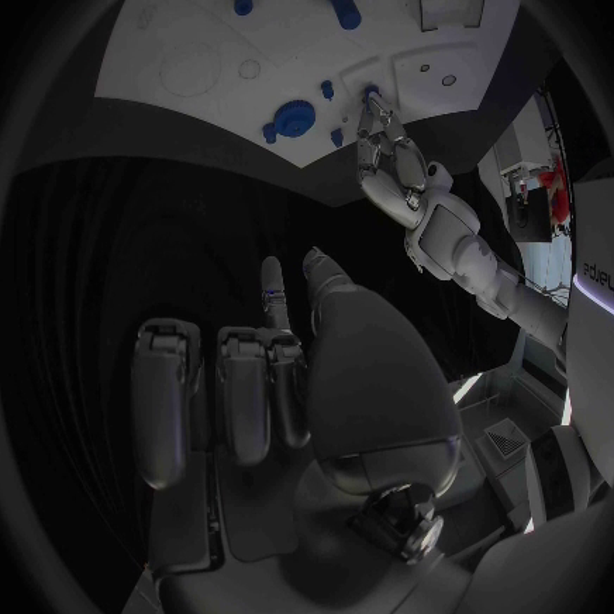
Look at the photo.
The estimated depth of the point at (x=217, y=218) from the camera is 73.1 cm.
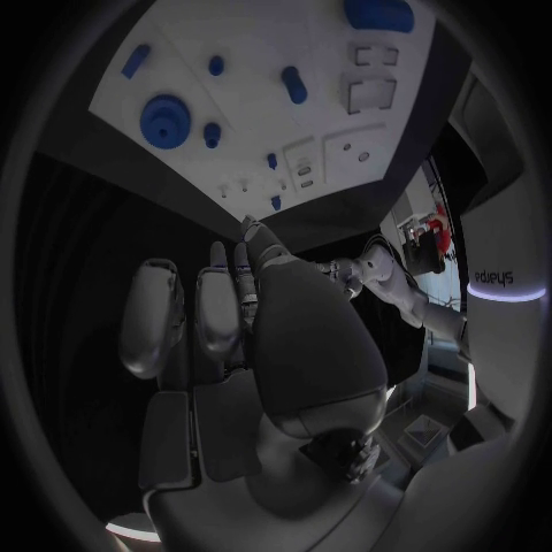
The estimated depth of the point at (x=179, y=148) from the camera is 16.7 cm.
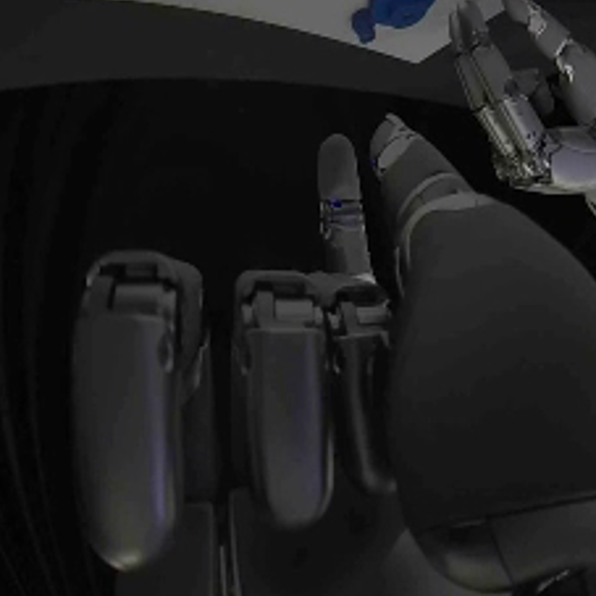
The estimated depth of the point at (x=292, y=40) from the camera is 30.1 cm.
